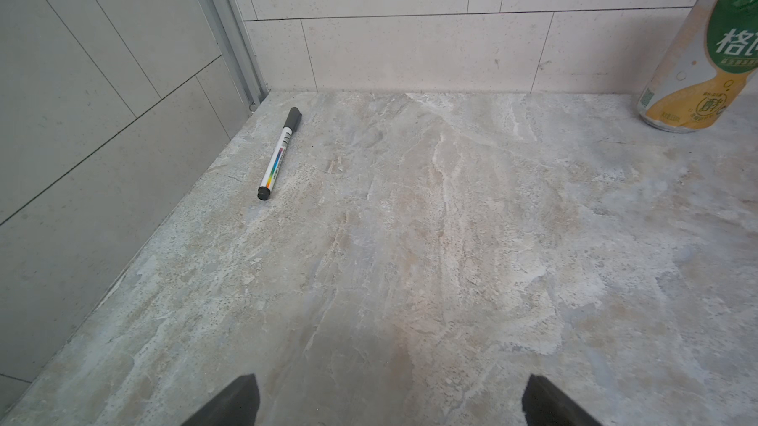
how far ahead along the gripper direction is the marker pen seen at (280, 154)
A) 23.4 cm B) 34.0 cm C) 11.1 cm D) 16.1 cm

A)

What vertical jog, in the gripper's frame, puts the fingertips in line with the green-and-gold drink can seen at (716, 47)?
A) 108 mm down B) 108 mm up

B)

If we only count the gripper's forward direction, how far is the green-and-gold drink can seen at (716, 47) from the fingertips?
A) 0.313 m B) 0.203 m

B)

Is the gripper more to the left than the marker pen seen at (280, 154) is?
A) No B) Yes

A)

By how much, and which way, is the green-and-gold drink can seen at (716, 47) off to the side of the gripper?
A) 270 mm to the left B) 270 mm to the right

B)

